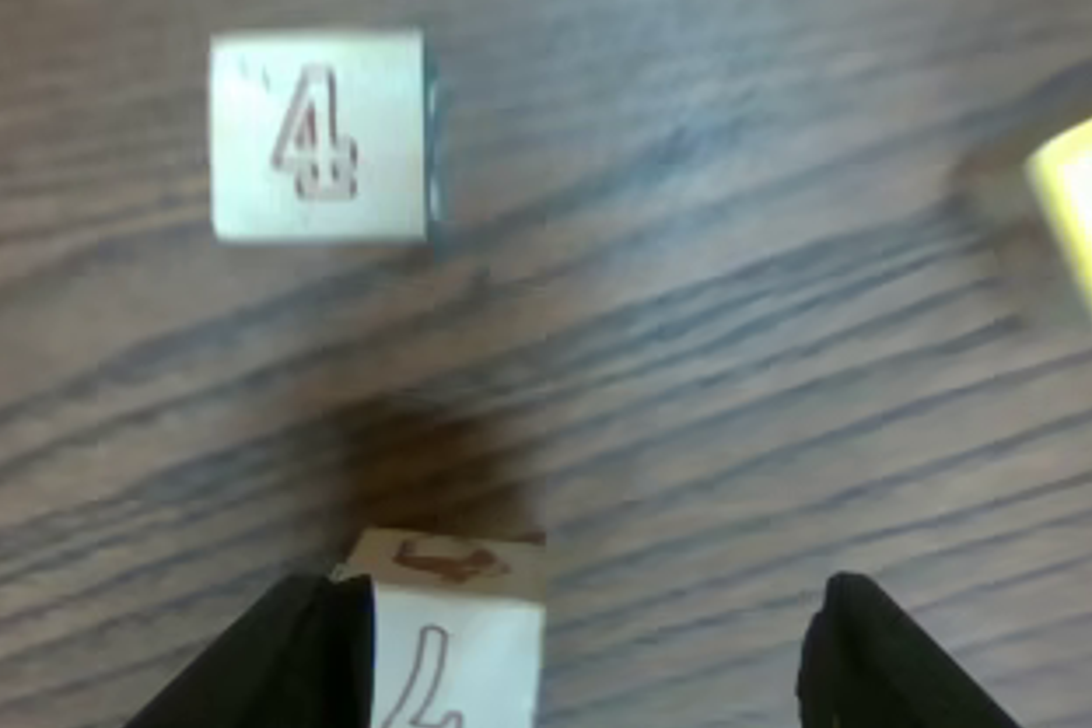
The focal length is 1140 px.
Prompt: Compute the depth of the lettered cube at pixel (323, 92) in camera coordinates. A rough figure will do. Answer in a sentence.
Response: Seen from the camera, the lettered cube at pixel (323, 92) lies at a depth of 6 in.

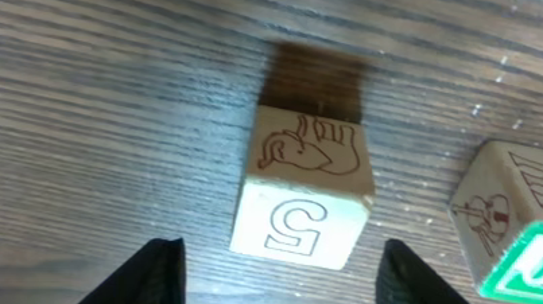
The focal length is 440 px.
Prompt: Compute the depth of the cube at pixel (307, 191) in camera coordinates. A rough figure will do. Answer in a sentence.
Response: Seen from the camera, the cube at pixel (307, 191) lies at a depth of 4 in.

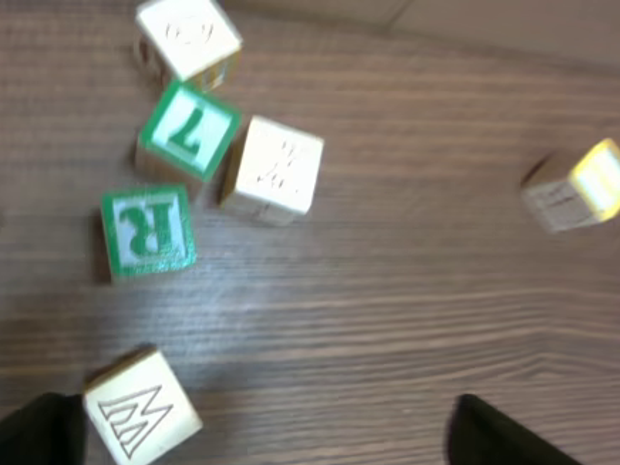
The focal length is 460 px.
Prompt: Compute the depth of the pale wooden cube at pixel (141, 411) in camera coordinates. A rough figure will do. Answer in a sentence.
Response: Seen from the camera, the pale wooden cube at pixel (141, 411) lies at a depth of 6 in.

